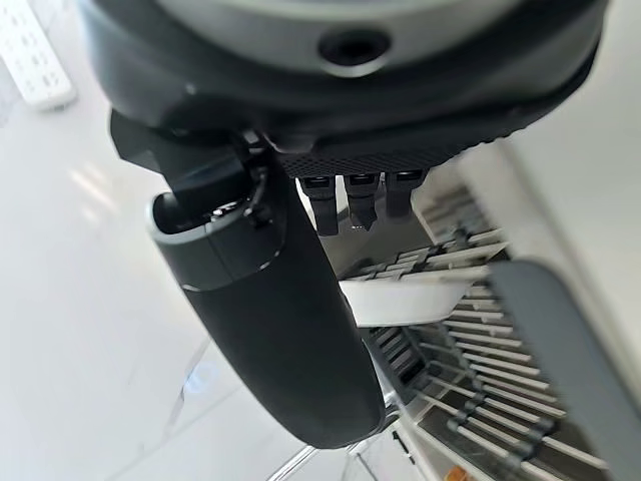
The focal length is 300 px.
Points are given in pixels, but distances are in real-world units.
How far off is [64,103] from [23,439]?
50.3 centimetres

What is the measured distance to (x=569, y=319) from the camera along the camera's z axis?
0.393 feet

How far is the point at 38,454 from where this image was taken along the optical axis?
41.3cm

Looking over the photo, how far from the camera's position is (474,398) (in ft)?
1.122

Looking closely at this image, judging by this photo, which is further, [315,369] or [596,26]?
[315,369]

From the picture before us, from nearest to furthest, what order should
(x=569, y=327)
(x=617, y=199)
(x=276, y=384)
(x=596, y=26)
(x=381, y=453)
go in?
(x=596, y=26)
(x=276, y=384)
(x=617, y=199)
(x=569, y=327)
(x=381, y=453)

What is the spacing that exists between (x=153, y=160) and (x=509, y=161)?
114 mm

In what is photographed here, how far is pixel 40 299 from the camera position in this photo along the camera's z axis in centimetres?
44.2

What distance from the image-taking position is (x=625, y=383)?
11.3 cm

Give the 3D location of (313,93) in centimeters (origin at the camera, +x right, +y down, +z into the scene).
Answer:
(-0.1, -2.3, 4.3)

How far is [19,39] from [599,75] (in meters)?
0.722

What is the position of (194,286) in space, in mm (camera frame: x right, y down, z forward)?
(-23, 6, 56)

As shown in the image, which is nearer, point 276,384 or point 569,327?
point 276,384

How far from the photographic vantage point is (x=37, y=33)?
1.523 ft

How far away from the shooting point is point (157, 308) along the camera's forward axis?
484mm

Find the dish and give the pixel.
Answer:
[402, 298]

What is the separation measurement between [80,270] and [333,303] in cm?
54.0

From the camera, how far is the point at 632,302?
0.098 meters
